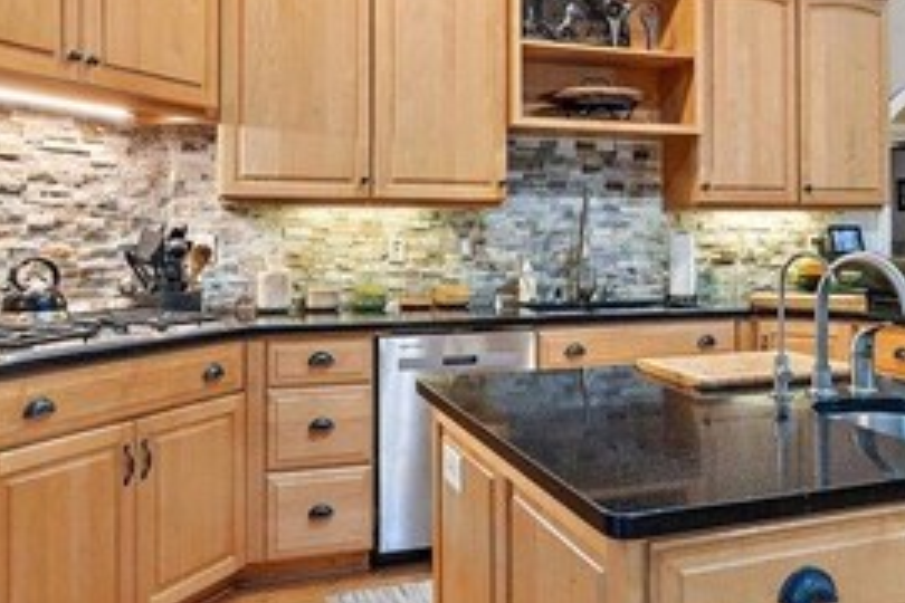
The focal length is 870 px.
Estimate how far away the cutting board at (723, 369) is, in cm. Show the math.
Edges: (633, 366), (813, 358)
Actual span ~ 39.6 cm
Apparent span = sqrt((813 - 633)**2 + (366 - 358)**2) = 180 px
Depth = focal length * actual span / apparent span = 870 * 39.6 / 180 = 191.4 cm
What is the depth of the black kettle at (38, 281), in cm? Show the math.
Edges: (0, 300), (67, 300)
Actual span ~ 21.8 cm
Apparent span = 67 - 0 = 67 px
Depth = focal length * actual span / apparent span = 870 * 21.8 / 67 = 283.1 cm
